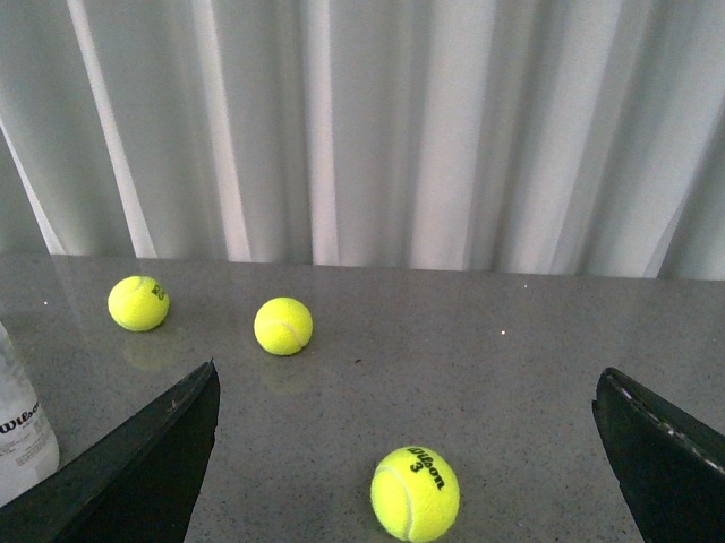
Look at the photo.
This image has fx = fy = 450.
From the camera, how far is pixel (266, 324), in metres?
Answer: That's 0.510 metres.
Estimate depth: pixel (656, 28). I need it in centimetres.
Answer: It's roughly 55.7 centimetres from the lens.
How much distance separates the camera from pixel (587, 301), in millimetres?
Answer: Pixel (587, 301) sits about 656 millimetres away.
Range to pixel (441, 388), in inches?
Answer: The depth is 19.4 inches.
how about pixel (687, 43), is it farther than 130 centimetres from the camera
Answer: No.
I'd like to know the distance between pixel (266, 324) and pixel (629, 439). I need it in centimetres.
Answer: 45.3 centimetres
